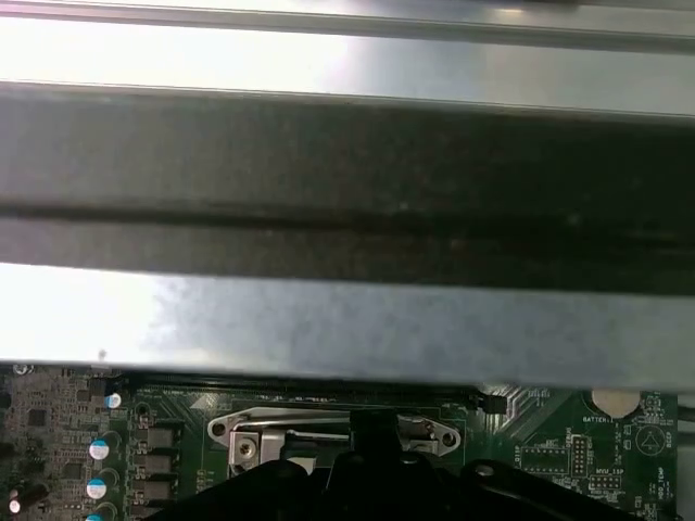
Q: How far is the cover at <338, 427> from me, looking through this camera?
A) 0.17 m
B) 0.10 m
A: A
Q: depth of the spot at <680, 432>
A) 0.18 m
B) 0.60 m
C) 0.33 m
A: A
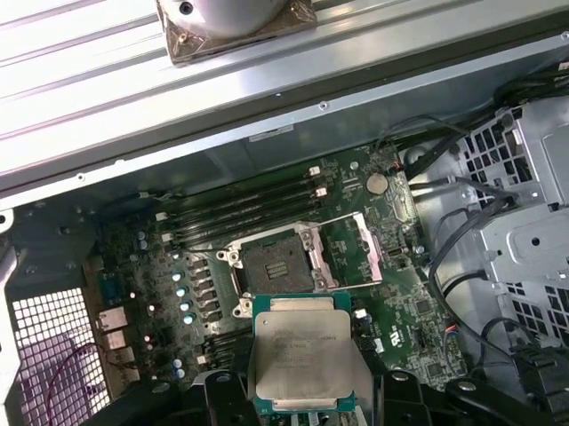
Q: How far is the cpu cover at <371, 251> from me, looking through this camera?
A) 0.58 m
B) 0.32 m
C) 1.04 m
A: B
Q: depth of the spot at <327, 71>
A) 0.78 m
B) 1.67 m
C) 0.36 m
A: C
